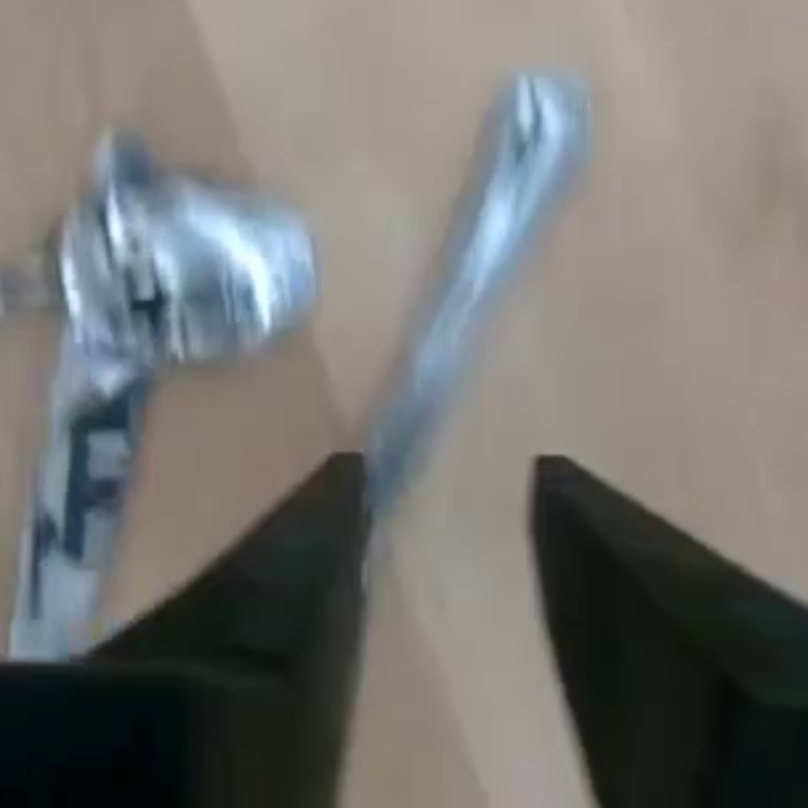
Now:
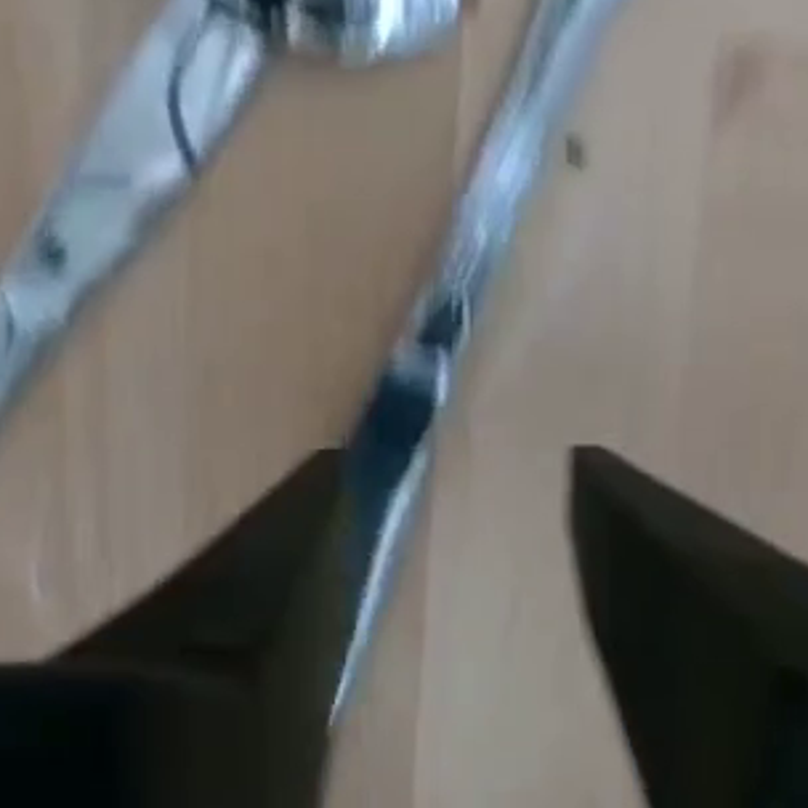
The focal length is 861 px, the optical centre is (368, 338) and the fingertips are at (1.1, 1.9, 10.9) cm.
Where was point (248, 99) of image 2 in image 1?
[154, 402]
